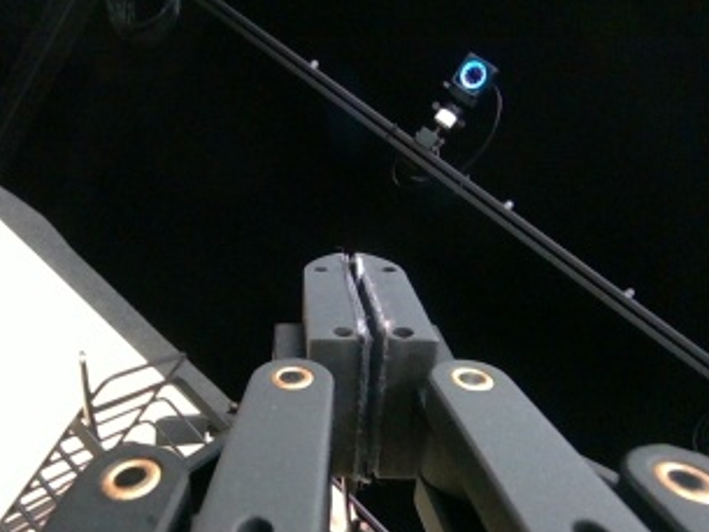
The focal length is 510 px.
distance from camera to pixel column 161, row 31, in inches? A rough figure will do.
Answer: Around 52 inches.
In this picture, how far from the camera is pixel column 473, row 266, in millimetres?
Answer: Around 1219 millimetres.
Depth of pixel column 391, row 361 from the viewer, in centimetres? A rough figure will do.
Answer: Around 8 centimetres.
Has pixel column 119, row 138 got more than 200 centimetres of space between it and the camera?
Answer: Nope.
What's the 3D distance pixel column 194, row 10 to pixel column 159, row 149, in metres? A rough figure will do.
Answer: Around 0.38 metres.
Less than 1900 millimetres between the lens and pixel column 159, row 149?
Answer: Yep.
